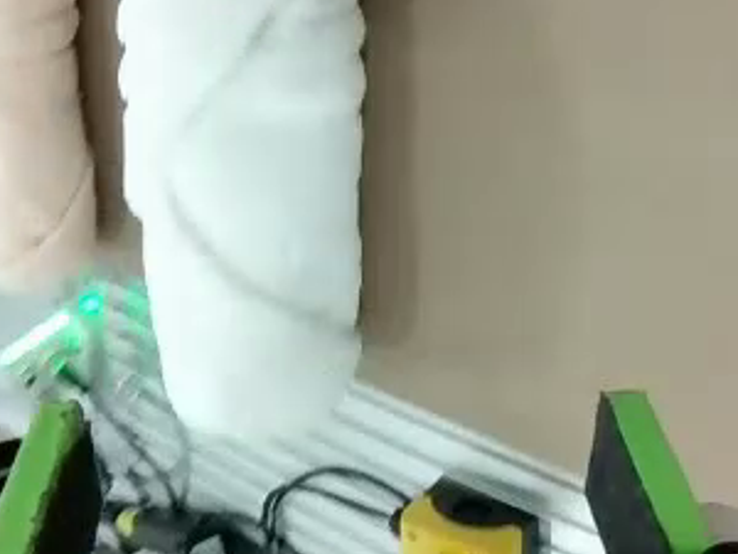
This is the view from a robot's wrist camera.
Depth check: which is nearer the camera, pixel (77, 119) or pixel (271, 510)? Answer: Pixel (77, 119)
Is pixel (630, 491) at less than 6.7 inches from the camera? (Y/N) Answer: Y
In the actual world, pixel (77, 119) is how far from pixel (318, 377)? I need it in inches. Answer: 8.1 inches
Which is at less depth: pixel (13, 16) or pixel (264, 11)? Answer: Pixel (264, 11)
